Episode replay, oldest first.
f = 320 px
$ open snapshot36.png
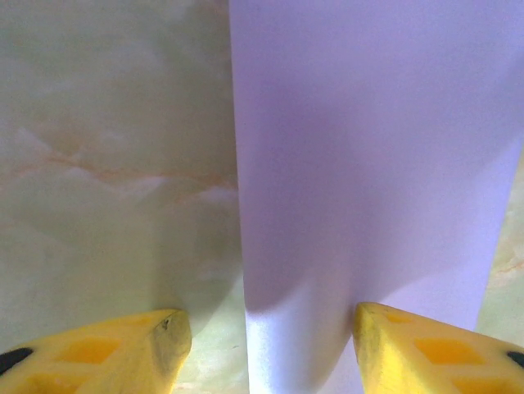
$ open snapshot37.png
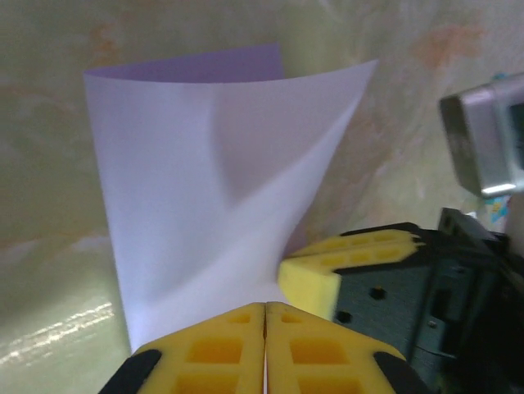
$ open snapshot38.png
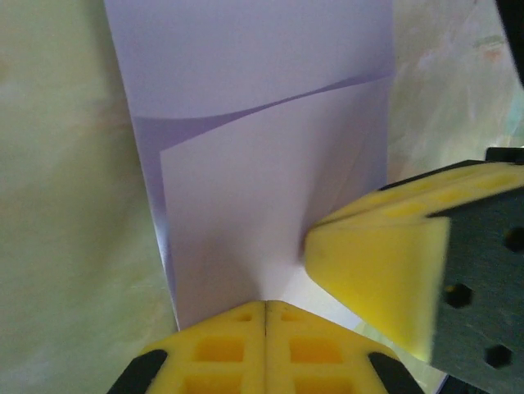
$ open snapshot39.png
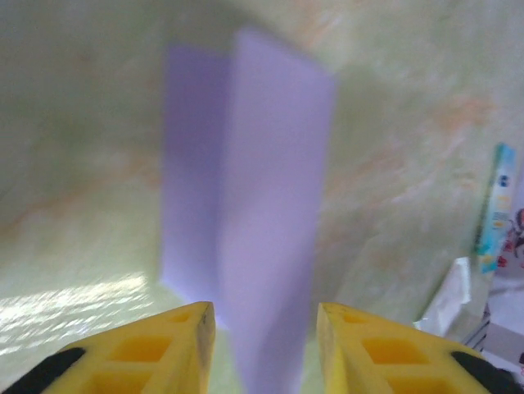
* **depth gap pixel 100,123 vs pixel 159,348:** 43 mm
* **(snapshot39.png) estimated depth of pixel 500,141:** 415 mm
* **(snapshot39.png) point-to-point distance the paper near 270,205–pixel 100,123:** 93 mm
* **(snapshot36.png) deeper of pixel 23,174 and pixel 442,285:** pixel 442,285
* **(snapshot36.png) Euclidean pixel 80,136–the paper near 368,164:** 71 mm
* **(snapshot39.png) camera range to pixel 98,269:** 124 mm
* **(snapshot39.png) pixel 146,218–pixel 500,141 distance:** 464 mm
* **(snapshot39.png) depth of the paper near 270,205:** 176 mm
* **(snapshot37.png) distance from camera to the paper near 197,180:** 119 mm
